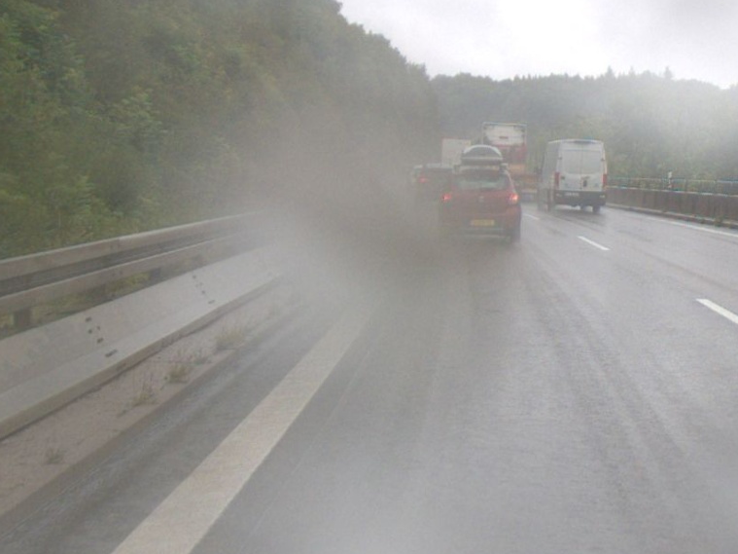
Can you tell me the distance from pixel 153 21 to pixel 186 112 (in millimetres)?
3807

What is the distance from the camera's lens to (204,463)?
8.34m

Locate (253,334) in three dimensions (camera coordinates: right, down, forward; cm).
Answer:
(-97, 46, 1355)

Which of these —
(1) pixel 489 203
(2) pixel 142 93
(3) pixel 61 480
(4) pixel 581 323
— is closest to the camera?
(3) pixel 61 480

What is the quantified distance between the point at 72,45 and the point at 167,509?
23.9 meters

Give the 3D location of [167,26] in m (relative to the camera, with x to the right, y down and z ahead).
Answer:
(-5.33, -6.37, 42.41)

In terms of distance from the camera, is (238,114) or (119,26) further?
(238,114)

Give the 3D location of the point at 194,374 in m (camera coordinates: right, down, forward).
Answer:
(-1.20, 0.64, 11.22)

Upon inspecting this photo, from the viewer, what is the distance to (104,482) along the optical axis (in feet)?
25.9

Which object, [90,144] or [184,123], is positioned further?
[184,123]

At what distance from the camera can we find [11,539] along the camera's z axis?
6715mm

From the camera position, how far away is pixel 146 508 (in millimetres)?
7253

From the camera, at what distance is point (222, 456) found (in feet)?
28.5

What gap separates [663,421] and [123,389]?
348cm

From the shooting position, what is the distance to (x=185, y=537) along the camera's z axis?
266 inches

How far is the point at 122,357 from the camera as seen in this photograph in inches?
433

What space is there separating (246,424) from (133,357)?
1.91m

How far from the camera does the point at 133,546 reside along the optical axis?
6701 millimetres

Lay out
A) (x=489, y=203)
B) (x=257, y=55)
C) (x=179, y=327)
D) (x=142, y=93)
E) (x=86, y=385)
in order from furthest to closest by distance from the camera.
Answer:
(x=257, y=55), (x=142, y=93), (x=489, y=203), (x=179, y=327), (x=86, y=385)

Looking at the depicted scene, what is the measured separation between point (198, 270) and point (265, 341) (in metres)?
1.67

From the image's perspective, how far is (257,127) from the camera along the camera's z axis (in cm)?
4694

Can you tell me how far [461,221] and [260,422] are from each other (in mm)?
22197

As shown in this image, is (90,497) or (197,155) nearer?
(90,497)
